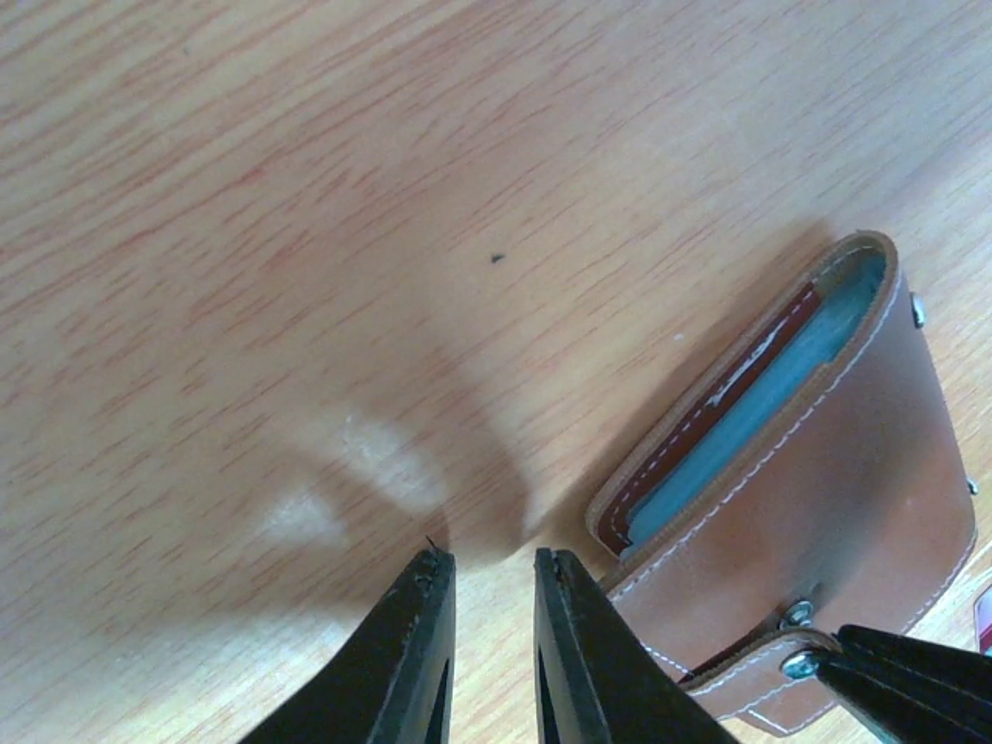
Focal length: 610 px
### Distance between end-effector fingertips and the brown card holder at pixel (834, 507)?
Close to 6.4cm.

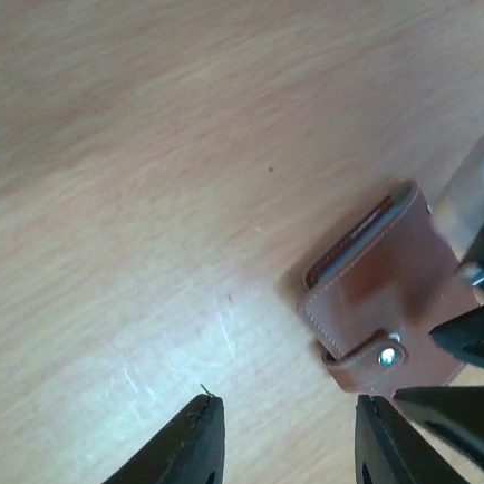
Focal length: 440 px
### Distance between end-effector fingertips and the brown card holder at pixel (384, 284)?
Close to 11.6cm.

